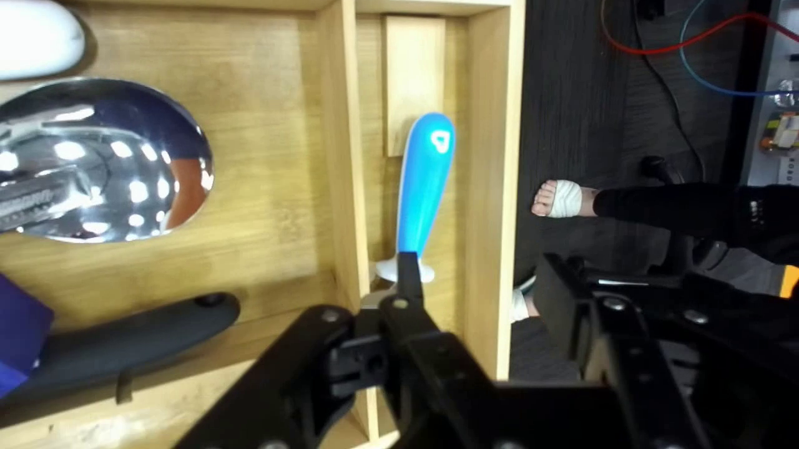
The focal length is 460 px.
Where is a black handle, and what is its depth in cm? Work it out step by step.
Location: (143, 333)
Edges: (110, 321), (124, 371)
Span in pixels = sqrt((124 - 110)^2 + (371 - 321)^2) = 52 px
Real span ≈ 2.1 cm
Distance from the camera = focal length * real span / span in pixels = 460 * 2.1 / 52 = 18.6 cm
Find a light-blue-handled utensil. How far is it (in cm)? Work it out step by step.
Location: (425, 181)
Edges: (400, 192), (441, 199)
Span in pixels = sqrt((441 - 400)^2 + (199 - 192)^2) = 42 px
Real span ≈ 2.2 cm
Distance from the camera = focal length * real span / span in pixels = 460 * 2.2 / 42 = 24.1 cm
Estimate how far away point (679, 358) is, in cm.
11.7
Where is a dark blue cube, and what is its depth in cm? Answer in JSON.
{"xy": [22, 337], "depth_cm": 15.8}
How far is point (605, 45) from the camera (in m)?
1.21
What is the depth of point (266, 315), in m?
0.23
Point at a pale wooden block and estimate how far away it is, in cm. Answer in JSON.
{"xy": [415, 80], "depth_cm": 22.9}
